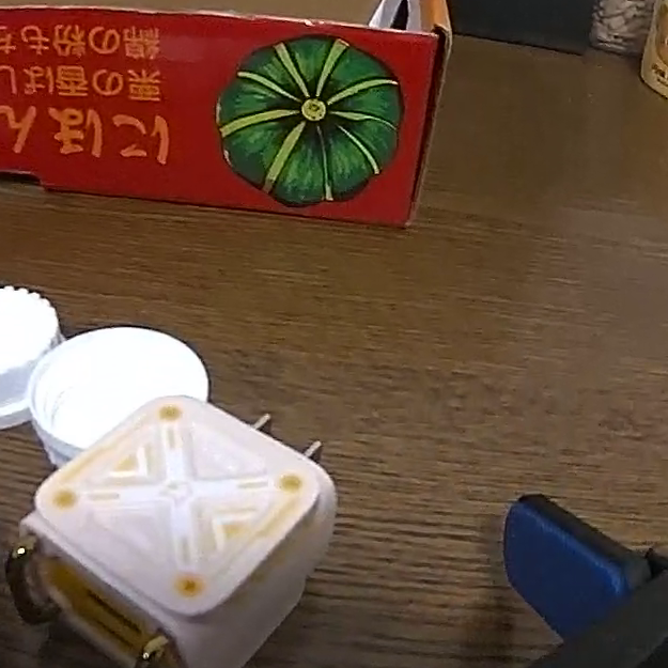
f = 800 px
**Looking at the picture, what's the actual width of the white cube-shaped plug adapter? No need to be exact.**
5 centimetres

**What is the depth value of the red cardboard box? No need to be exact.**
24 centimetres

**Estimate the real-world distance between the red cardboard box at (260, 64) and the white cube-shaped plug adapter at (176, 542). No need to be exact.**
16 centimetres

